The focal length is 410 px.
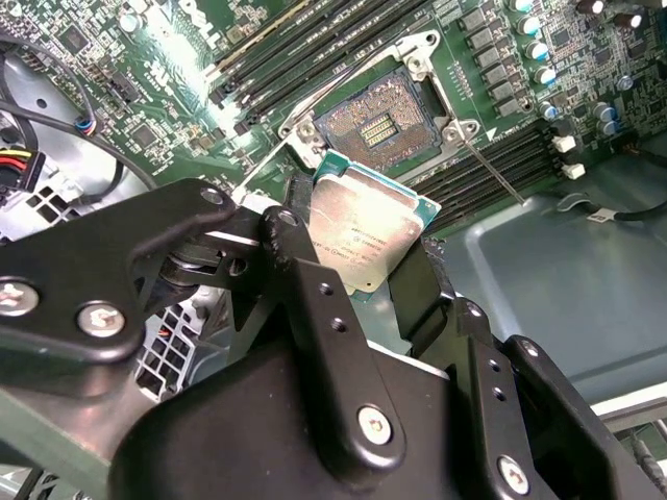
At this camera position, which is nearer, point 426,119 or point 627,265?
point 627,265

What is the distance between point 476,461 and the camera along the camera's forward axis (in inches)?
2.64

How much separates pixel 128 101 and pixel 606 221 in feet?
0.909

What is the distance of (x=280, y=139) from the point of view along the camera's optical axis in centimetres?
24.8

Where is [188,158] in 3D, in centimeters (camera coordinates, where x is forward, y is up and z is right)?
(25.6, 5.5, -9.0)

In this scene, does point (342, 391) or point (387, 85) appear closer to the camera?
point (342, 391)

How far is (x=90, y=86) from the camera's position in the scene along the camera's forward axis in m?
0.232

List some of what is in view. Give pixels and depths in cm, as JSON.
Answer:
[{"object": "cpu", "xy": [369, 233], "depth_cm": 15.2}]

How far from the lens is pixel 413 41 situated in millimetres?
215

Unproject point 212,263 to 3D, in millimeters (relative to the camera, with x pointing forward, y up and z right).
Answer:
(111, -4, -32)

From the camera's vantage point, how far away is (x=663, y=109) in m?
0.234

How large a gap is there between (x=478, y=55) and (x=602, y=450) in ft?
0.652

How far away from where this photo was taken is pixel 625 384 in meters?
0.161

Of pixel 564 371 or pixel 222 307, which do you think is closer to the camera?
pixel 564 371

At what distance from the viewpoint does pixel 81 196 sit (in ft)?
0.919

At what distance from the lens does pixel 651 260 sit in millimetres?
193

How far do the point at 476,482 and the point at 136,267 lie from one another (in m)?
0.071

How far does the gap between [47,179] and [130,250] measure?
0.255 metres
